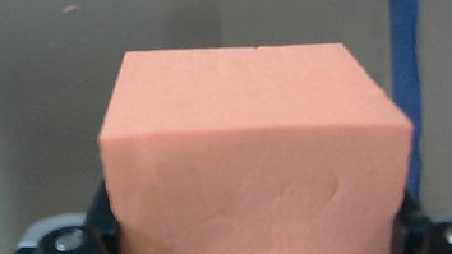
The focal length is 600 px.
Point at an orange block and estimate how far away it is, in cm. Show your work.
Location: (257, 161)
Edge pixels: (110, 195), (401, 195)
Apparent size = 401 - 110 = 291 px
True size: about 5.5 cm
Depth = focal length * true size / apparent size = 600 * 5.5 / 291 = 11.3 cm
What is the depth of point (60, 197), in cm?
20.9
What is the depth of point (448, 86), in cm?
20.2
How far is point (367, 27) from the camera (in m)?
0.197
